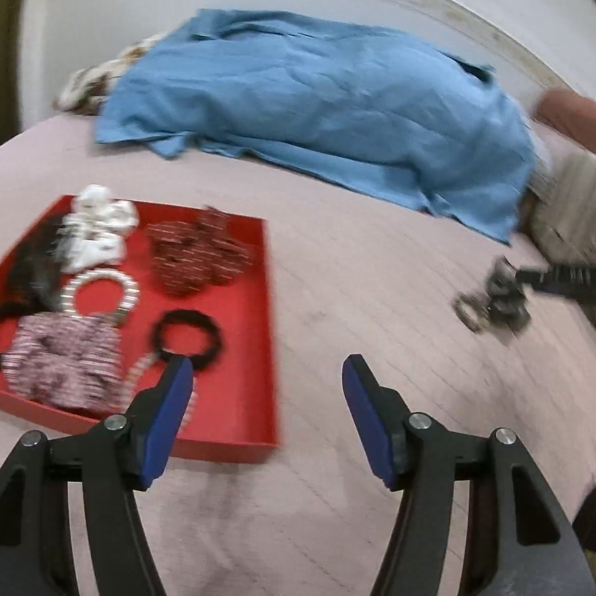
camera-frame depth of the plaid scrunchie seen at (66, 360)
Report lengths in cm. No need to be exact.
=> 15 cm, roughly.
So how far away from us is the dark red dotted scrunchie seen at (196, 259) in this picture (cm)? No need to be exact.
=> The depth is 25 cm.
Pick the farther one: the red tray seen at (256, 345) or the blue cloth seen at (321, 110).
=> The blue cloth is the more distant one.
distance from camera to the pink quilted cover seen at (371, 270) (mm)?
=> Approximately 352 mm.
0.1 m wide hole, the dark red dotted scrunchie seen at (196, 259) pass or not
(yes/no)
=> Yes.
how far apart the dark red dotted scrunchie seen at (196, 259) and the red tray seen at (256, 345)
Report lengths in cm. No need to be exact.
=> The distance is about 9 cm.
